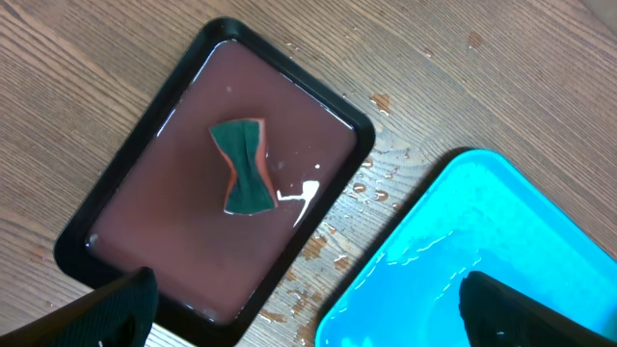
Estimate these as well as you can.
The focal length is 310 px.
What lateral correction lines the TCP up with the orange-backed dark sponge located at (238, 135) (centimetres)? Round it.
7 centimetres to the left
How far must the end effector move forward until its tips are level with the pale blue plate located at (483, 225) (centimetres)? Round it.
~23 centimetres
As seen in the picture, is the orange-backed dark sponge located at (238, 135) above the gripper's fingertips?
yes
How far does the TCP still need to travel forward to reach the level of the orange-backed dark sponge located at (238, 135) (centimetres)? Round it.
~21 centimetres
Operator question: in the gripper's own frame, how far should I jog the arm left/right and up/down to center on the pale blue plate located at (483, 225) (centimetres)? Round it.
21 centimetres to the right and 14 centimetres down
